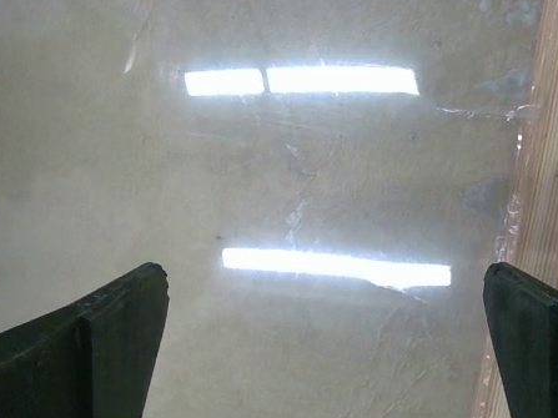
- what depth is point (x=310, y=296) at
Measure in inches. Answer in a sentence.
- In this image, the depth of point (x=310, y=296) is roughly 8.6 inches.
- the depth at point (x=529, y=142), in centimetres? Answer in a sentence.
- From the viewpoint of this photo, point (x=529, y=142) is 16.5 centimetres away.
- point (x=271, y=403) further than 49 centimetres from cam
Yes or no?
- No.
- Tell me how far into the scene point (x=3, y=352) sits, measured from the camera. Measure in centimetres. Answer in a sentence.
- Measured from the camera, point (x=3, y=352) is 8.9 centimetres away.
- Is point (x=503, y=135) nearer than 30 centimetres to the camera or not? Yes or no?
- Yes.
